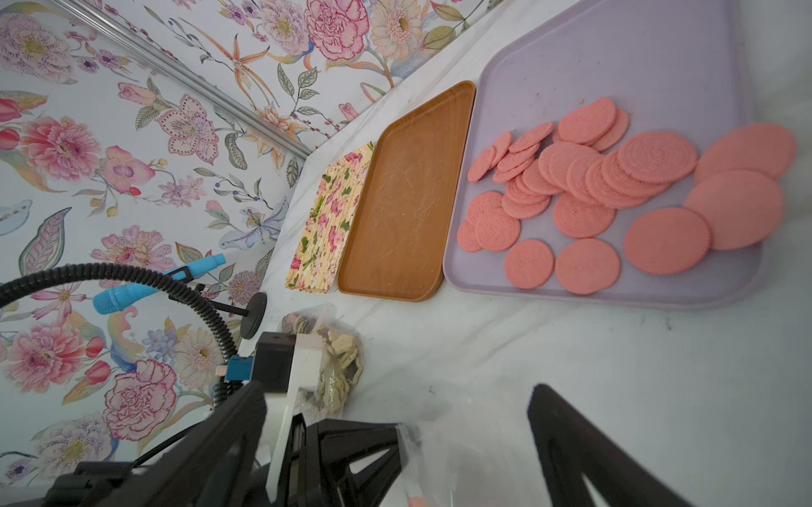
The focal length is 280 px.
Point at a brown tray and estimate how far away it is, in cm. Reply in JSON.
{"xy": [396, 243], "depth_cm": 40.4}
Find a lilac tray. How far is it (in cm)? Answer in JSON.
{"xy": [655, 55], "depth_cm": 23.3}
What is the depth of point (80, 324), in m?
0.61
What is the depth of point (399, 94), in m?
0.58
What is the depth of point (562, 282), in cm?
22.3
